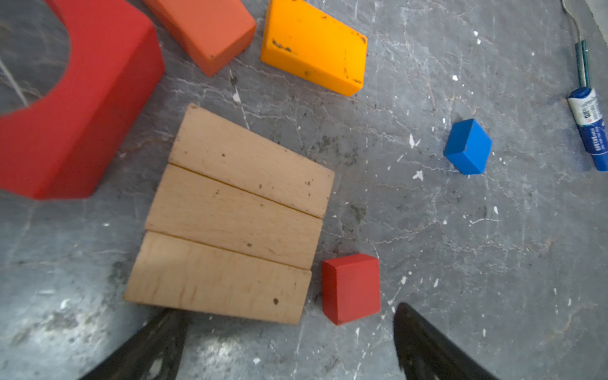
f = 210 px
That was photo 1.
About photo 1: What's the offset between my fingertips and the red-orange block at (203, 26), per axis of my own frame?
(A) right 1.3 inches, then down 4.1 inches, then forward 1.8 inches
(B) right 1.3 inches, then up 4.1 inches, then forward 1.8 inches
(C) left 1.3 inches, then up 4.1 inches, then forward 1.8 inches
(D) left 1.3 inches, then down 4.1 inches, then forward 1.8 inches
C

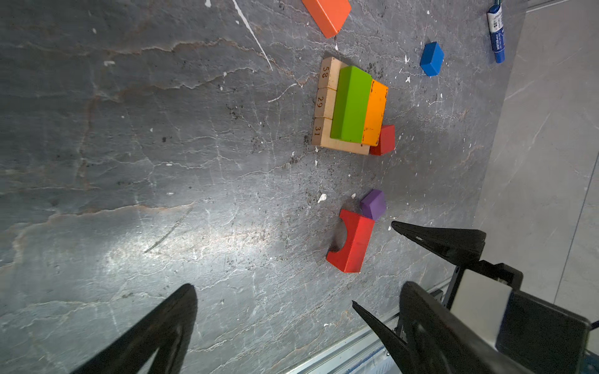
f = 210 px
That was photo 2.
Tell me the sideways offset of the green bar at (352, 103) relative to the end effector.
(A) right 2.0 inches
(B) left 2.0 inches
A

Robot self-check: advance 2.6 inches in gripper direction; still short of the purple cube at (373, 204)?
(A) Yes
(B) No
A

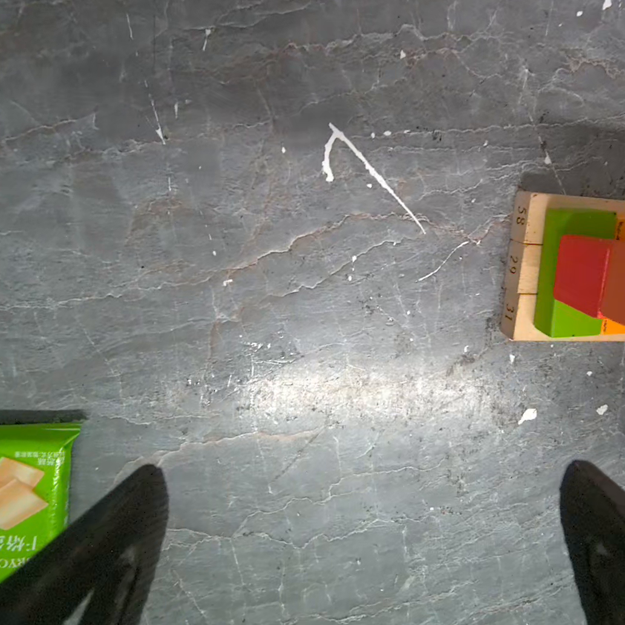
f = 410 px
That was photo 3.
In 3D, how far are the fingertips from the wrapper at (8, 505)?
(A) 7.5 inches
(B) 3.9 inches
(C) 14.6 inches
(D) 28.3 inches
A

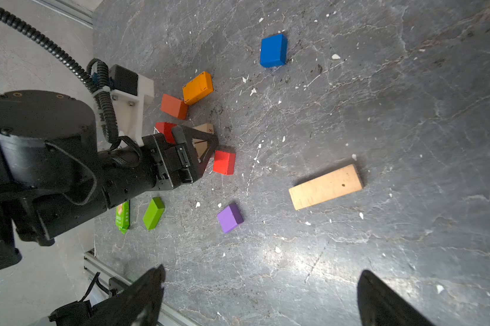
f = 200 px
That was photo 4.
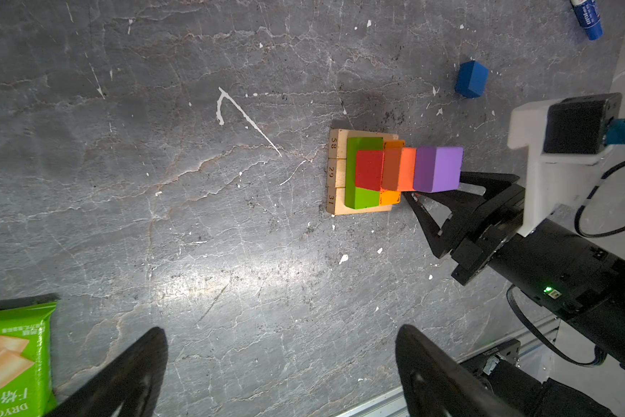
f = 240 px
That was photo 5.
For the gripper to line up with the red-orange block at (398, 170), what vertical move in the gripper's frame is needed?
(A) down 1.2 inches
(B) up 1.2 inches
B

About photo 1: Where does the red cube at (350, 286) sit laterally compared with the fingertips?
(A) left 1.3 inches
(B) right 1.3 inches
B

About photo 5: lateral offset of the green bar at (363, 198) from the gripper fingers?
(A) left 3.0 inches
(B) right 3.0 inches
B

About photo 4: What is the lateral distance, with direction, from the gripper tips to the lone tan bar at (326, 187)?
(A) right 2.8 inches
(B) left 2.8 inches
A

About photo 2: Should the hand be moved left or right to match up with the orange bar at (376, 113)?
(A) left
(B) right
B

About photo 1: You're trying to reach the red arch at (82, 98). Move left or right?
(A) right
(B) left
B

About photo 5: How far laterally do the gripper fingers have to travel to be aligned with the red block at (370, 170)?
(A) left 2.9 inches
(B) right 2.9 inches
B

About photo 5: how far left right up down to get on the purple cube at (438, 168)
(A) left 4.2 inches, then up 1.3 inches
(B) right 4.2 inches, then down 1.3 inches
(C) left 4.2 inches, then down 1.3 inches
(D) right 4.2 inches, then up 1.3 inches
D

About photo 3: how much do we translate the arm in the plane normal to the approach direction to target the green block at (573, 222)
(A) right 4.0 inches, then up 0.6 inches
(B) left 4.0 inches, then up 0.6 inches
A

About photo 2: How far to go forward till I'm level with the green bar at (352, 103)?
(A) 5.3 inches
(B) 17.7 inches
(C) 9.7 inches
A

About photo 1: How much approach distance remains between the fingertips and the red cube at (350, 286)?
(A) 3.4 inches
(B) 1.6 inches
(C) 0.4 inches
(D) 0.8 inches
D

